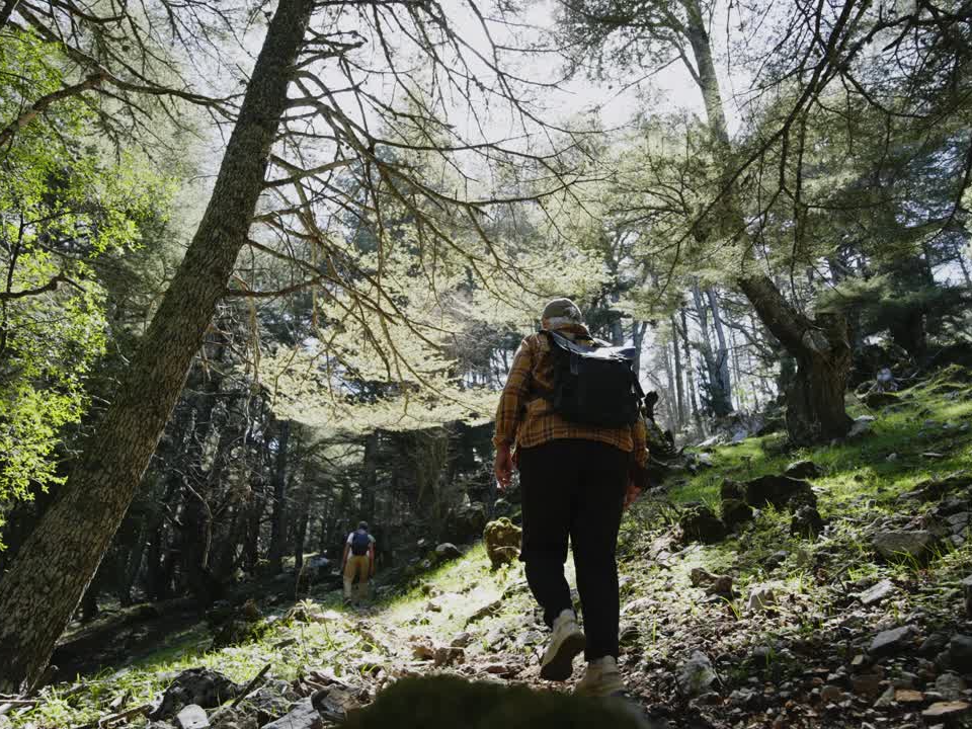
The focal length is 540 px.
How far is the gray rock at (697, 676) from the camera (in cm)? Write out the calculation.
Endpoints: (696, 650), (696, 696)
Real size ≈ 21.1 cm
Apparent size = 696 - 650 = 46 px
Distance from the camera = focal length · real size / apparent size = 540 · 21.1 / 46 = 247.7 cm
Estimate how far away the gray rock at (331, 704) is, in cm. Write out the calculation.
Endpoints: (318, 713), (352, 692)
Real size ≈ 20.0 cm
Apparent size = √((352 - 318)² + (713 - 692)²) = 40 px
Distance from the camera = focal length · real size / apparent size = 540 · 20.0 / 40 = 270.0 cm
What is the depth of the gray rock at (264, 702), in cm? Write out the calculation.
Endpoints: (245, 711), (285, 681)
Real size ≈ 25.7 cm
Apparent size = √((285 - 245)² + (711 - 681)²) = 50 px
Distance from the camera = focal length · real size / apparent size = 540 · 25.7 / 50 = 277.6 cm
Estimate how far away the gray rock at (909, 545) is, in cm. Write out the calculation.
Endpoints: (871, 545), (938, 545)
Real size ≈ 37.2 cm
Apparent size = 938 - 871 = 67 px
Distance from the camera = focal length · real size / apparent size = 540 · 37.2 / 67 = 299.8 cm
